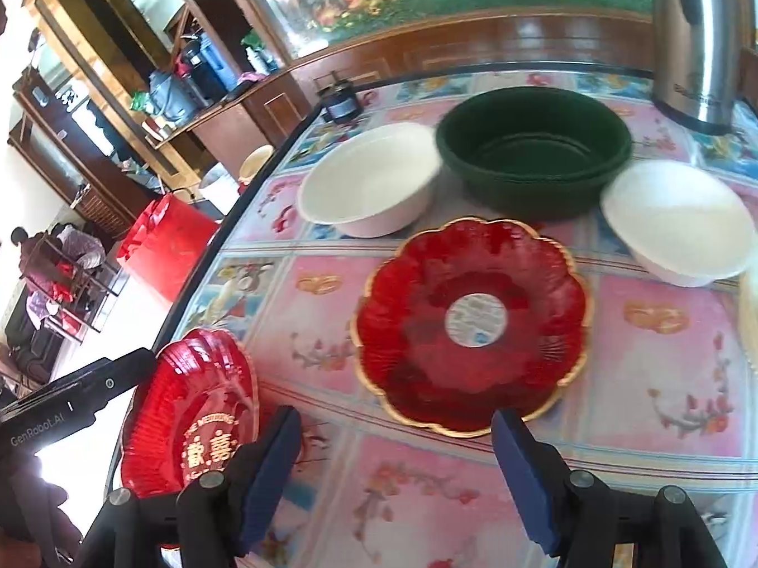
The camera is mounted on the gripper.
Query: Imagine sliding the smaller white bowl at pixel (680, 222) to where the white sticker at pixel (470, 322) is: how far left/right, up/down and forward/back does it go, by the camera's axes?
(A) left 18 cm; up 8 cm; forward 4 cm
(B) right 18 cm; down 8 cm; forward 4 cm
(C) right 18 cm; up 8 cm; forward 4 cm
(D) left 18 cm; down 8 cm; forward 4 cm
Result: D
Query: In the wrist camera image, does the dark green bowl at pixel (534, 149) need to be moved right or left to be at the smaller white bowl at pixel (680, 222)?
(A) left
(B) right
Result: B
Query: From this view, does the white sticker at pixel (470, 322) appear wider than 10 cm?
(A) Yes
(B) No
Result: B
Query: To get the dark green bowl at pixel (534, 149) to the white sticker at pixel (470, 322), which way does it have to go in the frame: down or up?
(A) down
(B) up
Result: A
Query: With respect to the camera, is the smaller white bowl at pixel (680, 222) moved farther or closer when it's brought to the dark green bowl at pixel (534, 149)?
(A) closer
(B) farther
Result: B
